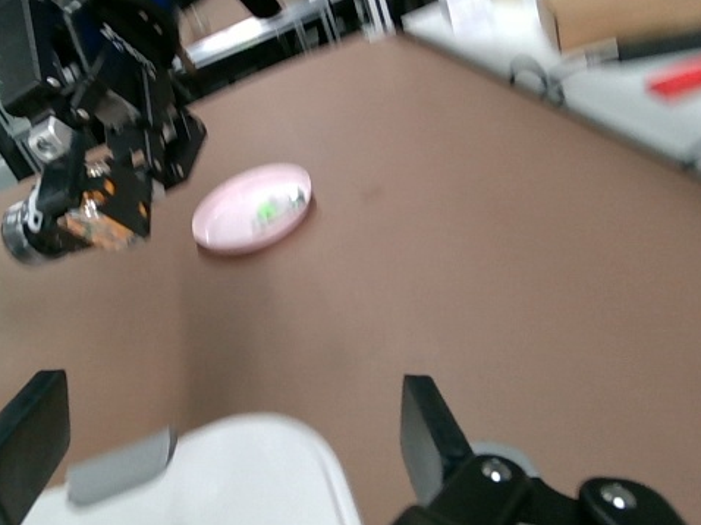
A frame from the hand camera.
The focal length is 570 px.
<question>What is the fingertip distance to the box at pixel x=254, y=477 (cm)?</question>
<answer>Approximately 18.4cm</answer>
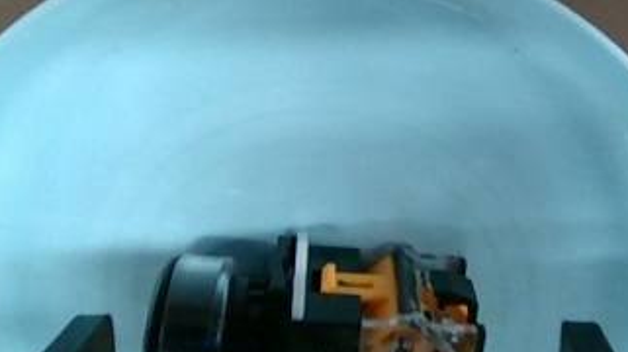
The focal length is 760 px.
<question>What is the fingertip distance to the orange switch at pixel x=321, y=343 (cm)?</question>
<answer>Approximately 1.4cm</answer>
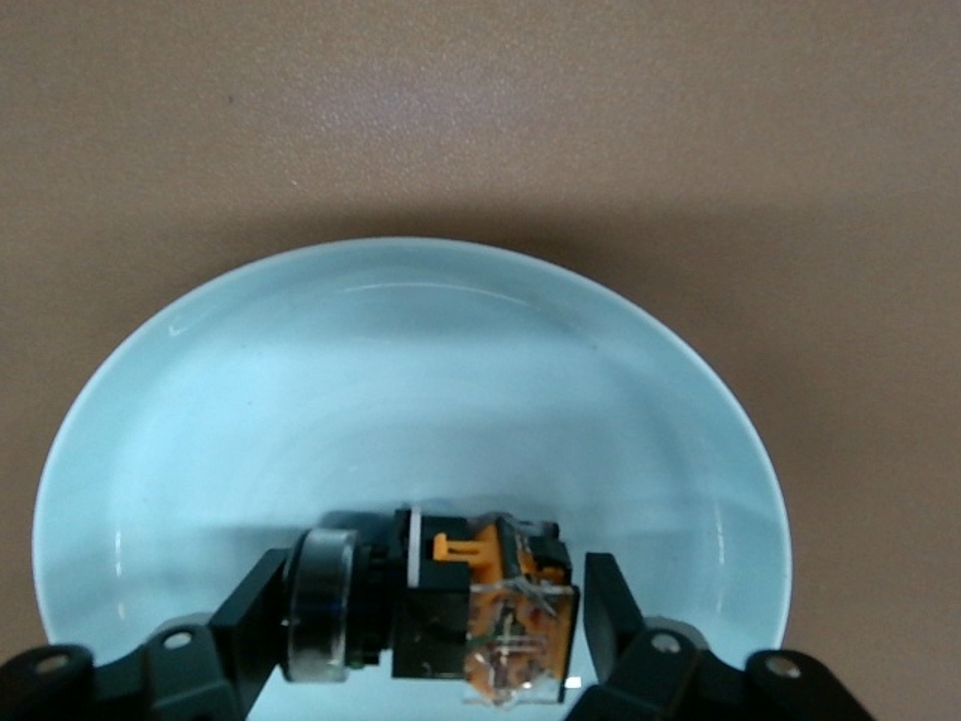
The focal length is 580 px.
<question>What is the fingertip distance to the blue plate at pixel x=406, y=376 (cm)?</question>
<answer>Approximately 6.1cm</answer>
